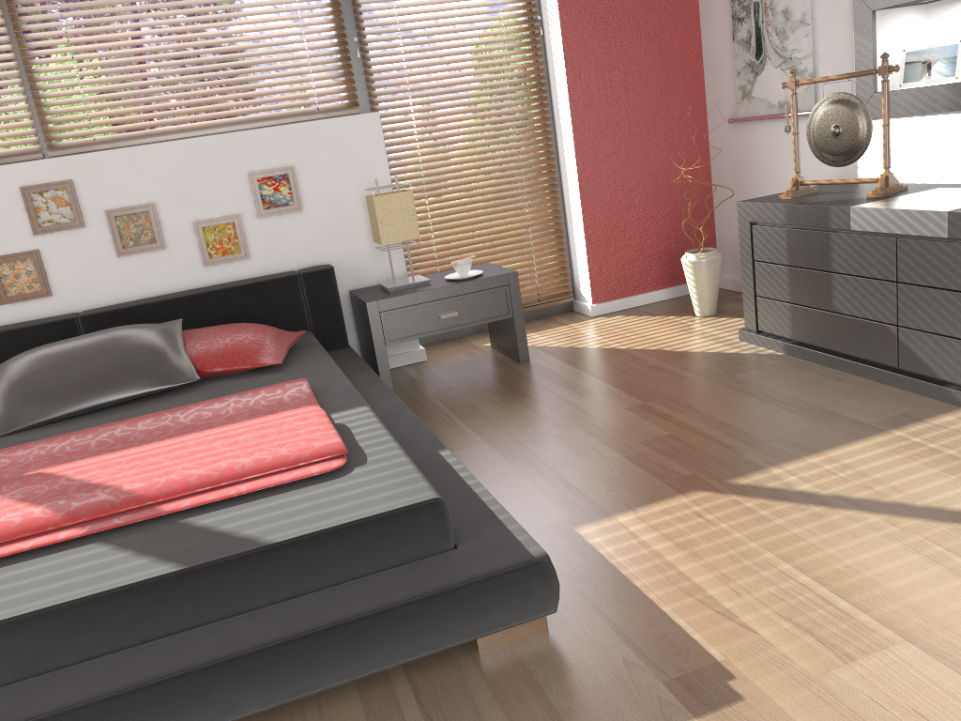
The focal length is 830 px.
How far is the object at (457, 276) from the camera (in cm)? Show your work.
Opposite edges: (444, 278), (483, 272)
Real size ≈ 17.8 cm
Size in pixels = √((483 − 444)² + (278 − 272)²) = 39 px
Depth = focal length × real size ÷ size in pixels = 830 × 17.8 ÷ 39 = 378.8 cm
